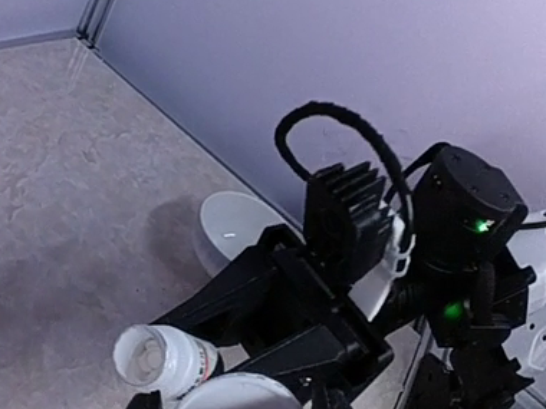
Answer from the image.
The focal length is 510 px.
Operator: Is the spot at (165, 370) nearer the camera than the spot at (401, 399), or is it the reverse?
Robot: The spot at (165, 370).
Operator: Need the farther of the spot at (127, 362) and the spot at (105, 345) from the camera.
Robot: The spot at (105, 345).
Operator: Tell me how far into the scene the spot at (342, 48) sits, measured from the camera.
Robot: Roughly 667 millimeters.
Operator: depth of the spot at (454, 72)
Robot: Roughly 614 millimeters.
Operator: From this vantage point, how far off is the spot at (61, 33)?
Robot: Roughly 768 millimeters.
